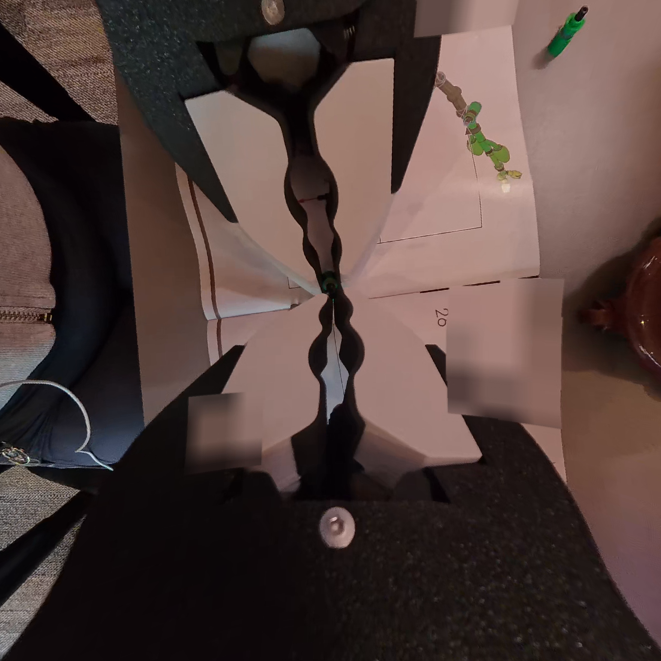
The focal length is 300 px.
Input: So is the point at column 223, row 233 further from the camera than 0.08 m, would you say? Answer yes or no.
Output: Yes.
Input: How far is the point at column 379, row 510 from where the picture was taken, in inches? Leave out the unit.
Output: 2.1
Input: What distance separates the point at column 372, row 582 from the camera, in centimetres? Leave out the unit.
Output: 4.5
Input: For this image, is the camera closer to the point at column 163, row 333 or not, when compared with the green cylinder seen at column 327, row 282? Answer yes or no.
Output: No.
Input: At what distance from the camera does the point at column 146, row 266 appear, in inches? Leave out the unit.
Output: 6.7
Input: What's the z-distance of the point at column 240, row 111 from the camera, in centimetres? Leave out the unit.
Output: 9.2
